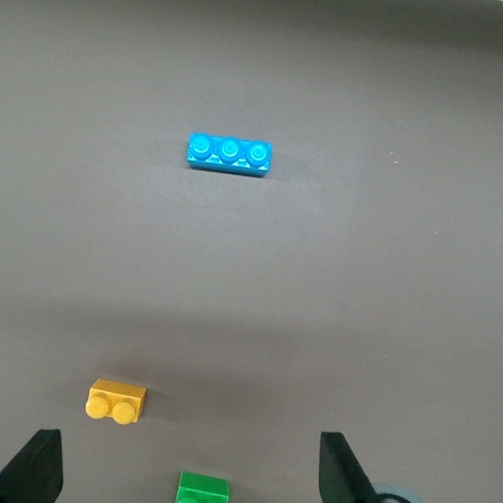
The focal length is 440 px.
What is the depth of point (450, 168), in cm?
54.5
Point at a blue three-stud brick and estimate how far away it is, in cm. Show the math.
Location: (220, 153)
Opposite edges: (188, 149), (270, 160)
Span in pixels = √((270 - 188)² + (160 - 149)²) = 83 px
True span ≈ 9.3 cm
Depth = focal length · true span / span in pixels = 440 · 9.3 / 83 = 49.3 cm
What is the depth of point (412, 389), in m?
0.567
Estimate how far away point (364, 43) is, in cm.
53.0
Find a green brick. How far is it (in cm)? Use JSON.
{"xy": [202, 494], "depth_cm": 53.0}
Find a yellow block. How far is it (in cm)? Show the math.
Location: (115, 400)
Opposite edges: (89, 396), (142, 407)
Span in pixels = √((142 - 89)² + (407 - 396)²) = 54 px
True span ≈ 6.3 cm
Depth = focal length · true span / span in pixels = 440 · 6.3 / 54 = 51.3 cm
